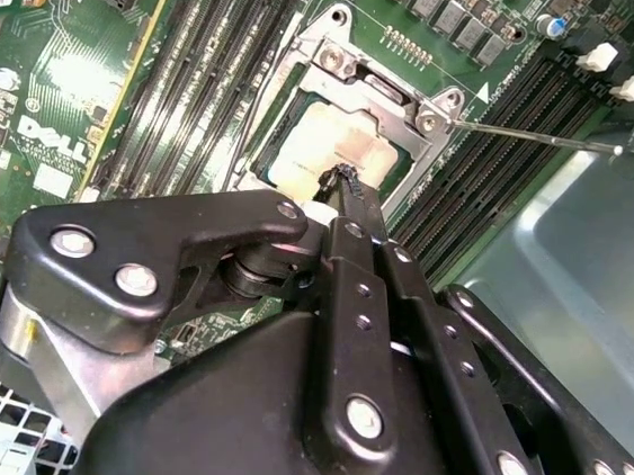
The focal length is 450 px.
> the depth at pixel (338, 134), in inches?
about 6.9 in
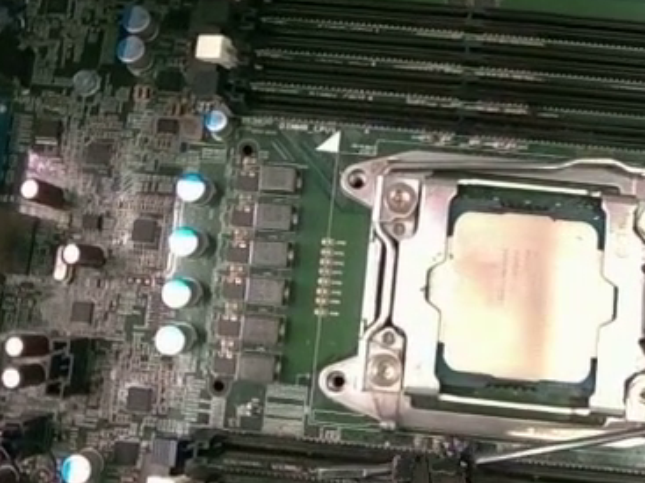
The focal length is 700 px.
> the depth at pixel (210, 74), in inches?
about 7.3 in
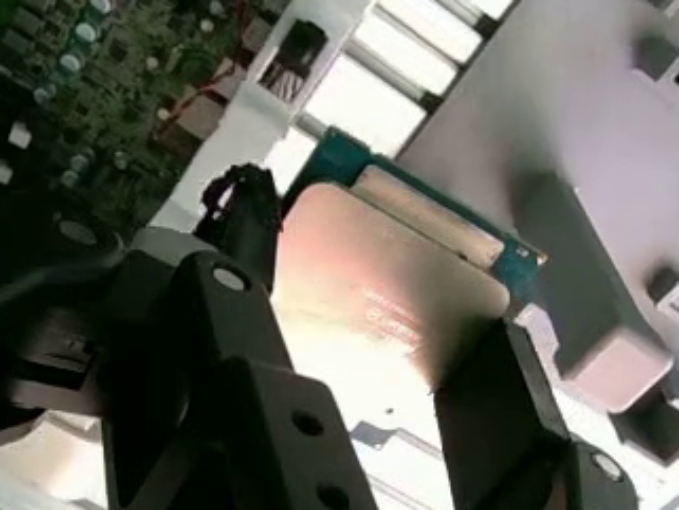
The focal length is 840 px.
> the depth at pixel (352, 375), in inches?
about 6.3 in
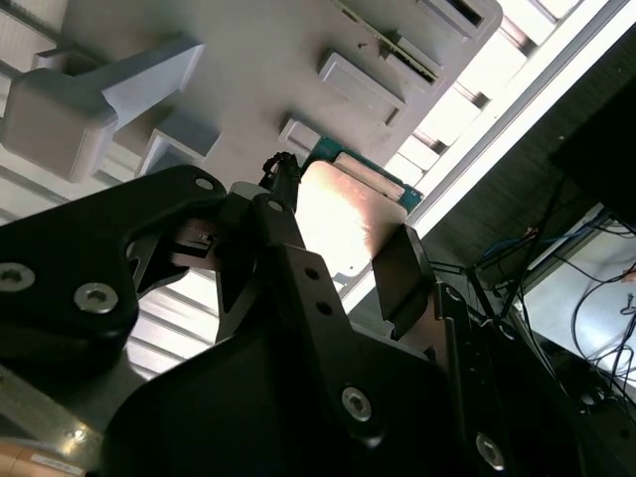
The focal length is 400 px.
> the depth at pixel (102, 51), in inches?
about 9.6 in
